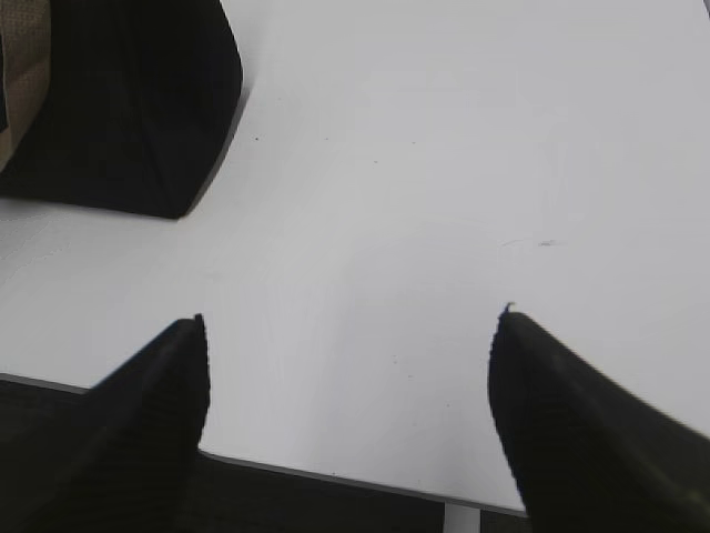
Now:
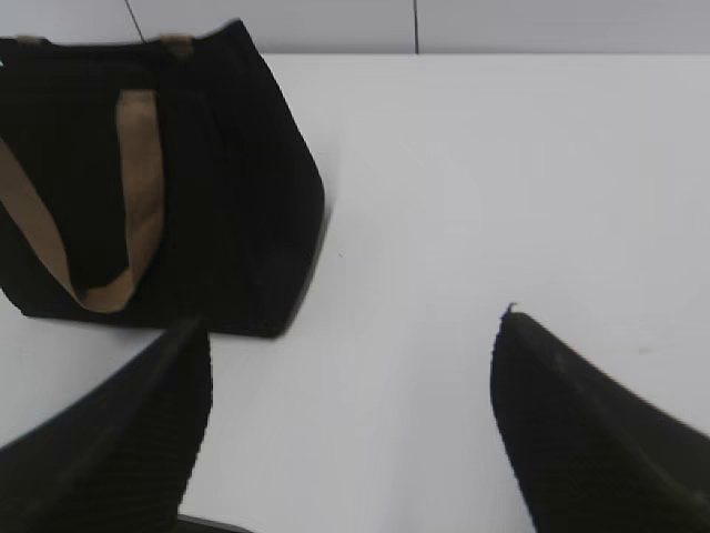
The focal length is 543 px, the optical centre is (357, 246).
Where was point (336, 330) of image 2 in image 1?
[244, 217]
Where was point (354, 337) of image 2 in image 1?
[263, 226]
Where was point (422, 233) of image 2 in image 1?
[346, 125]
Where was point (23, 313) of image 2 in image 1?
out of view
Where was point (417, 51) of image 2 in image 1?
out of view
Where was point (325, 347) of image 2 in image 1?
[230, 234]
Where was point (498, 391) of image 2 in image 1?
on the gripper
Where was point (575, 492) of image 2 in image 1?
on the gripper
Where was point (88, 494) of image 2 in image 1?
on the gripper
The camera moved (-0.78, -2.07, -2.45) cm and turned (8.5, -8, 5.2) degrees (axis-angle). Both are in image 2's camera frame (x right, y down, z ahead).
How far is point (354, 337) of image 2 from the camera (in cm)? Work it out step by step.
Same point in image 1: (263, 226)
Lens distortion: small
Corrected for the turn = (263, 226) rotated by (-8.5, 8, -5.2) degrees = (342, 312)
Parallax in y = 312 − 337 = -25 px
Pixels from centre = 312 − 246 = 66 px
Depth = (focal length × move down − pixels from centre × move ahead) ÷ parallax = (543 × (-2.07) − 66 × (-2.45)) ÷ (-25) = (-1124.01 − (-161.7)) ÷ (-25) = -962.31 ÷ (-25) = 38.5 cm
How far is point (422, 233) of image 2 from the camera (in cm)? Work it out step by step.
Same point in image 1: (346, 125)
Lens distortion: small
Corrected for the turn = (346, 125) rotated by (-8.5, 8, -5.2) degrees = (414, 205)
Parallax in y = 205 − 233 = -28 px
Pixels from centre = 205 − 246 = -41 px
Depth = (focal length × move down − pixels from centre × move ahead) ÷ parallax = (543 × (-2.07) − (-41) × (-2.45)) ÷ (-28) = (-1124.01 − 100.45) ÷ (-28) = -1224.46 ÷ (-28) = 43.7 cm
